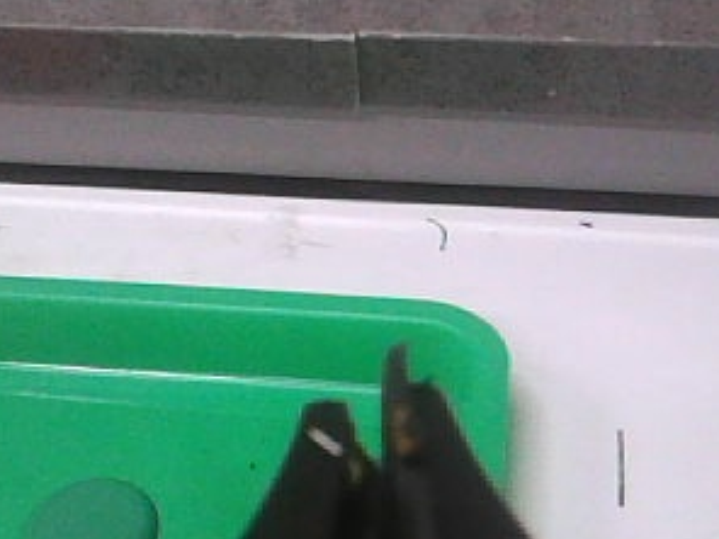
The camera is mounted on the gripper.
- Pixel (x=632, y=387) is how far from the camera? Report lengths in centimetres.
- 48.2 centimetres
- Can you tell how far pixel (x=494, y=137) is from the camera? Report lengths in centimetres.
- 57.0 centimetres
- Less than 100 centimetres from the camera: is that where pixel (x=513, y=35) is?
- yes
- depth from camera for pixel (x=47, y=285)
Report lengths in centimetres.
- 50.1 centimetres
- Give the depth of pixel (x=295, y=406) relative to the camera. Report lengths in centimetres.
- 47.9 centimetres
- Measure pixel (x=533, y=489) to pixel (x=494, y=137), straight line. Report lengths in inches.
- 7.5 inches
